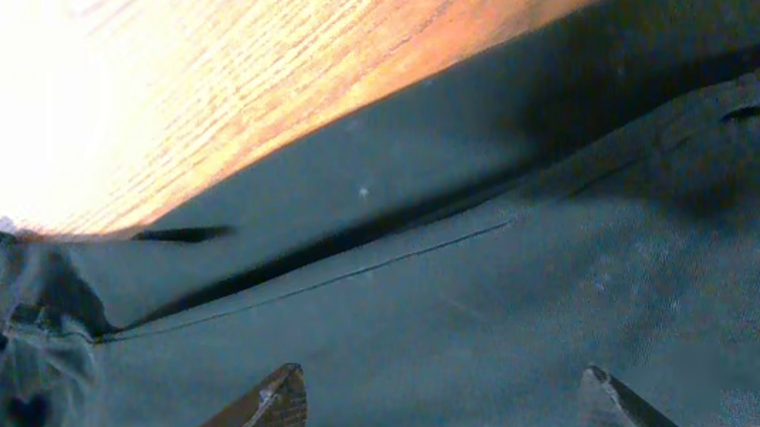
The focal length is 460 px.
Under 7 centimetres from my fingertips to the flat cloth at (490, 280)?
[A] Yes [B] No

B

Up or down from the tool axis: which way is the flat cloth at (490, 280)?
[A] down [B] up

A

